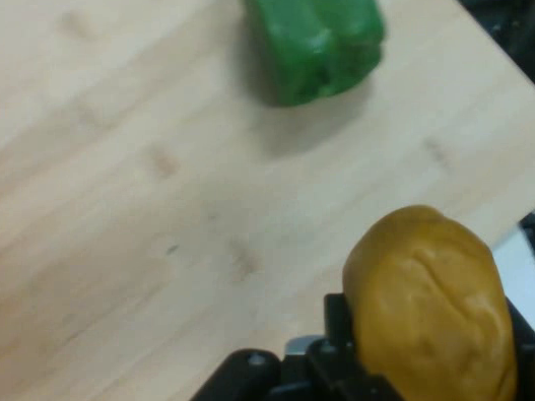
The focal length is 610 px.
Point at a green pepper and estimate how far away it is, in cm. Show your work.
Position in the image: (317, 23)
Endpoints: (260, 43), (376, 4)
Span in the image = sqrt((376 - 260)^2 + (43 - 4)^2) = 122 px
True span: about 6.2 cm
Depth = focal length * true span / span in the image = 610 * 6.2 / 122 = 31.0 cm
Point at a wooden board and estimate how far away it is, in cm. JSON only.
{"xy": [177, 216], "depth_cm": 34.1}
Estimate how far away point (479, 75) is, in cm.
36.5
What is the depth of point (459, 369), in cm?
14.2
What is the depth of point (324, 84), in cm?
32.3
